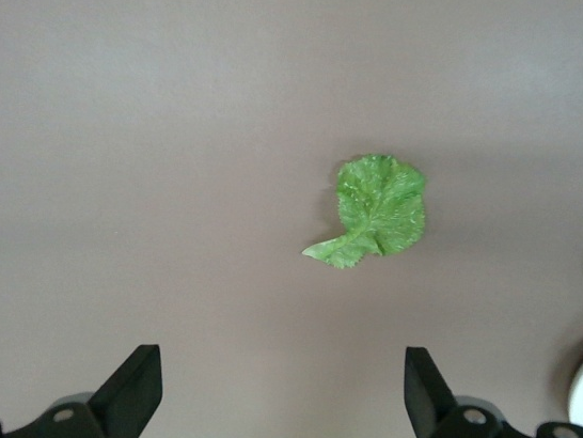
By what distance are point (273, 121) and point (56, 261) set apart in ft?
1.089

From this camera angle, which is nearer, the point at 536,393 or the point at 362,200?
the point at 362,200

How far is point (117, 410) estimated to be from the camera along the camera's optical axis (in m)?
0.121

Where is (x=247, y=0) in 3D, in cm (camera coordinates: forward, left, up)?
(45.5, 4.9, 24.2)

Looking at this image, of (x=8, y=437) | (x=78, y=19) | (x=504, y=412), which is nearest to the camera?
(x=8, y=437)

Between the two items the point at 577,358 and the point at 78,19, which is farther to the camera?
the point at 577,358

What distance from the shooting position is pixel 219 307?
55.2 cm

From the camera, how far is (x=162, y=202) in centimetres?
51.7

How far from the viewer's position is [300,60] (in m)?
0.470

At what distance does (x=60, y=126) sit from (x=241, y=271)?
10.93 inches

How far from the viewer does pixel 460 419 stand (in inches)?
4.03

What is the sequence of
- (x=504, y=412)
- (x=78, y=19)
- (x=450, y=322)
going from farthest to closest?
(x=504, y=412) > (x=450, y=322) > (x=78, y=19)

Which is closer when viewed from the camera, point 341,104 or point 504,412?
point 341,104

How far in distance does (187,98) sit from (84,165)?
150 millimetres

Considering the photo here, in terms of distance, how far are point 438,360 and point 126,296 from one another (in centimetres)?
43.1

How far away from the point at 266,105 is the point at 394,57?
15.8 centimetres

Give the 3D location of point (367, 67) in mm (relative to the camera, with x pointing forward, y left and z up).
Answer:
(471, -88, 174)

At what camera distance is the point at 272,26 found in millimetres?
462

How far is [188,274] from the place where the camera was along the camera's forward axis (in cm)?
54.1

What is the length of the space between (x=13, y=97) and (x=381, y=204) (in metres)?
0.450

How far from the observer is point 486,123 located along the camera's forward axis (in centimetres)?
48.3

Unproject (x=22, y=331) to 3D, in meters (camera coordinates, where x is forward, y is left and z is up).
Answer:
(0.567, 0.360, -0.151)

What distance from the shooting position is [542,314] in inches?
21.48
